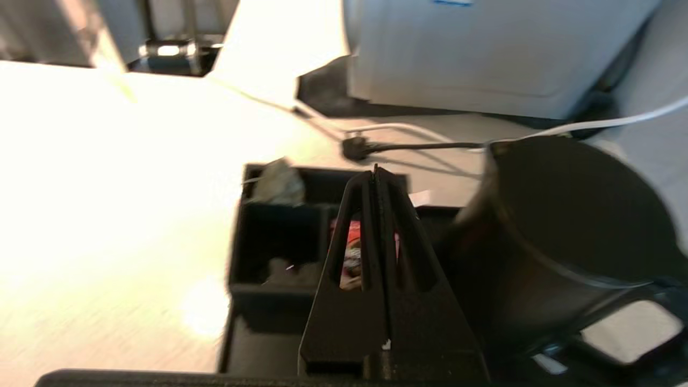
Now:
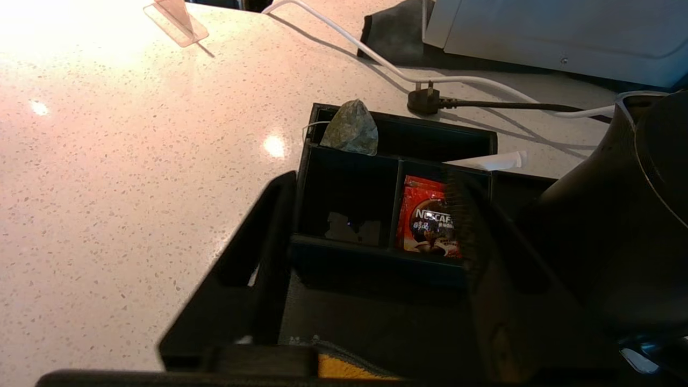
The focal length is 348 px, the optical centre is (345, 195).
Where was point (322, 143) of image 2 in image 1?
[254, 199]
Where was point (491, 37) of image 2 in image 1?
[407, 89]
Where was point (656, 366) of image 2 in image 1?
[564, 368]
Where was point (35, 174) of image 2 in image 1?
out of view
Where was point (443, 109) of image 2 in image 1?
[373, 154]
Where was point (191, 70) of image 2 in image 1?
[138, 135]
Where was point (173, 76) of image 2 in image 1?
[121, 142]
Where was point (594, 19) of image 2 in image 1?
[488, 70]
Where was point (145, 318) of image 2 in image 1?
hidden
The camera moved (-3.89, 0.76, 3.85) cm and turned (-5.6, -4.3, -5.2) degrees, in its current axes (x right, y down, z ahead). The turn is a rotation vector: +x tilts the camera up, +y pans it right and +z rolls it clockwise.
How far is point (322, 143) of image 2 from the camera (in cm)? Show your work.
Match in image 1: (254, 199)
Lens distortion: small
Corrected for the turn = (254, 199) rotated by (5.6, 4.3, 5.2) degrees = (283, 158)
Shift in x = 283 - 322 = -39 px
Pixels from centre = 283 - 345 = -62 px
Depth = (focal length × move right - pixels from centre × move ahead) / shift = (348 × (-3.89) - (-62) × 3.85) / (-39) = (-1353.72 - (-238.7)) / (-39) = -1115.02 / (-39) = 28.6 cm
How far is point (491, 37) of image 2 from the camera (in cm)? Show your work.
Match in image 1: (407, 89)
Lens distortion: small
Corrected for the turn = (407, 89) rotated by (5.6, 4.3, 5.2) degrees = (449, 56)
Shift in x = 449 - 491 = -42 px
Pixels from centre = 449 - 345 = 104 px
Depth = (focal length × move right - pixels from centre × move ahead) / shift = (348 × (-3.89) - 104 × 3.85) / (-42) = (-1353.72 - 400.4) / (-42) = -1754.12 / (-42) = 41.8 cm
